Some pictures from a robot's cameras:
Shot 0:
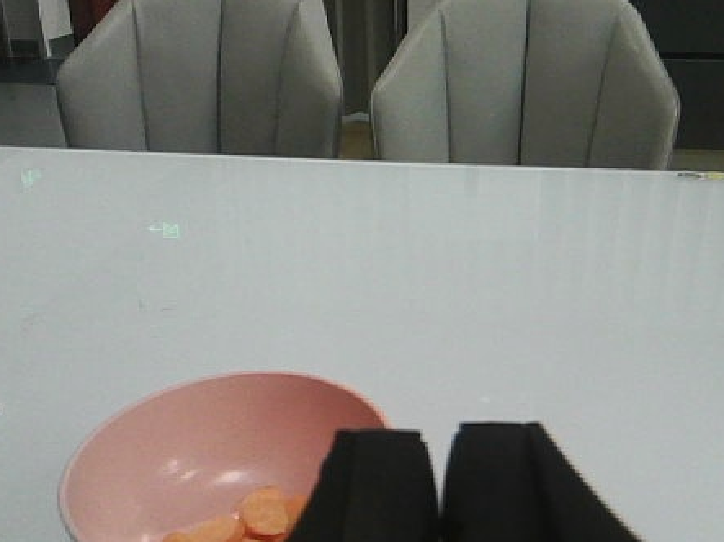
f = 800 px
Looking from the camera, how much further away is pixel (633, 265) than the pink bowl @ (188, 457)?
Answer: Approx. 250 mm.
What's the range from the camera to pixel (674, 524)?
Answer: Approx. 375 mm.
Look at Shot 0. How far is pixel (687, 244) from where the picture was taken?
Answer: Approx. 688 mm.
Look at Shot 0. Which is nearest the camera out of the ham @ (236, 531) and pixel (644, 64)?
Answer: The ham @ (236, 531).
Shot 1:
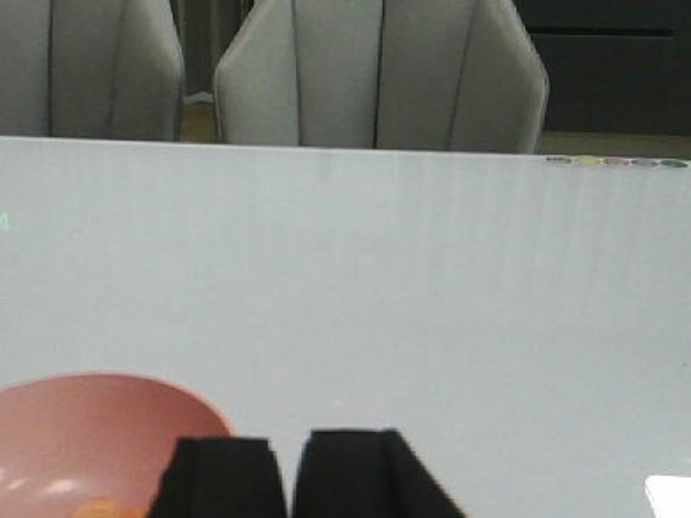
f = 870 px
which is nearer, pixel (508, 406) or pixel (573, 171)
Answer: Pixel (508, 406).
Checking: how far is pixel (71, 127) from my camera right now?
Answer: Approx. 1392 mm.
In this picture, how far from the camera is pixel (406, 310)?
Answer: Approx. 584 mm.
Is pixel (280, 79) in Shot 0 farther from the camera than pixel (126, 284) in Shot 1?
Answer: Yes.
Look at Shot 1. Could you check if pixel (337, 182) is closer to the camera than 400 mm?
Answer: No.
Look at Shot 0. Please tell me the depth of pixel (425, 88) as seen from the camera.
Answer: Approx. 1285 mm.
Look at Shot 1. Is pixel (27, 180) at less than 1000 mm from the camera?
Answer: Yes.
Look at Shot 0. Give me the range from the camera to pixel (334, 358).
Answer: Approx. 523 mm.
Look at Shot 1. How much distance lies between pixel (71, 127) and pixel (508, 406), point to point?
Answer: Approx. 1094 mm.
